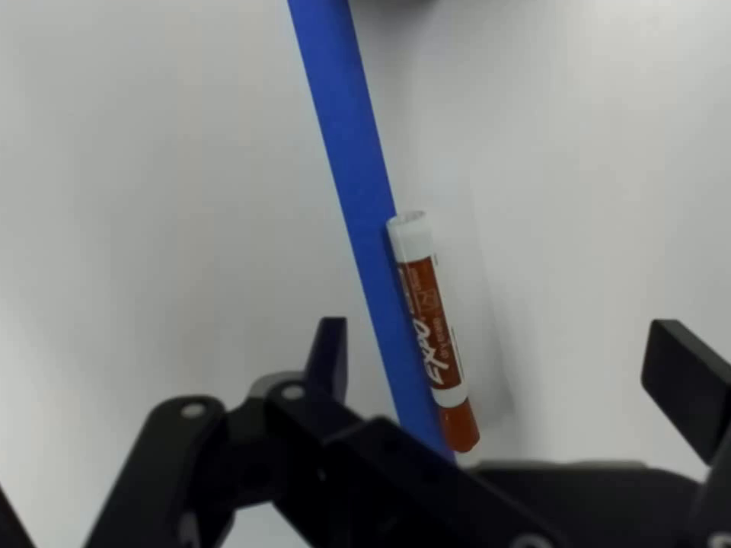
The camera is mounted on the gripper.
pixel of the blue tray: No blue tray in view
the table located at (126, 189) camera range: 26 cm
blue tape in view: Yep
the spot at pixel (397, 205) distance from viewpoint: 25 cm
